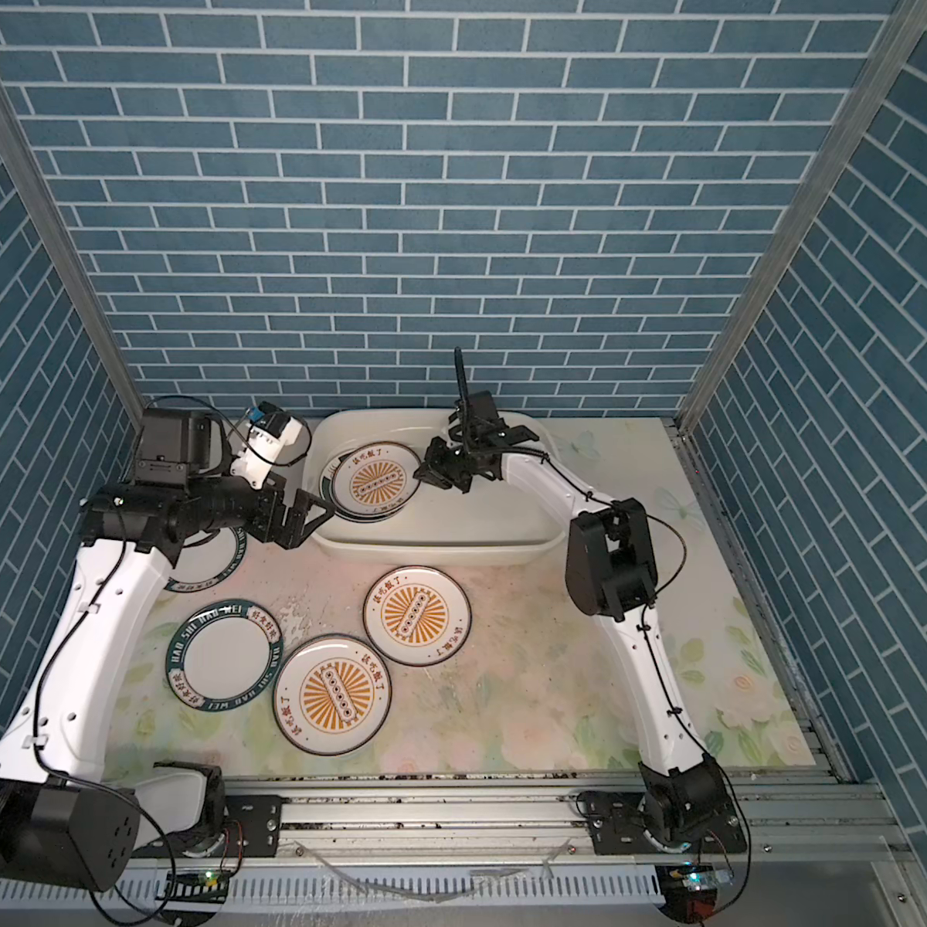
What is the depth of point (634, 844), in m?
0.739
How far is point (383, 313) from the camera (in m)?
1.065
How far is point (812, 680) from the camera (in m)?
0.918
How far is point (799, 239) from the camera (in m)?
0.933
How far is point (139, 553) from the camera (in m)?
0.468
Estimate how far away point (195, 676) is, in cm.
87.0
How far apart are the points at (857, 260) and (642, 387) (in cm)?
43.3
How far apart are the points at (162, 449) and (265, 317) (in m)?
0.595
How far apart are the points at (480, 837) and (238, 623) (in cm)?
47.5
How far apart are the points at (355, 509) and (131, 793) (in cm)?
63.0
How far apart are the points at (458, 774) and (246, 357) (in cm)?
83.6
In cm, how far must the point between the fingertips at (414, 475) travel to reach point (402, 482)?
2.9
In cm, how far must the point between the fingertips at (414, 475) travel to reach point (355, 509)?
12.8
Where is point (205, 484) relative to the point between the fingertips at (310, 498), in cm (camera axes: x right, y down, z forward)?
-9.2, -2.1, -13.0
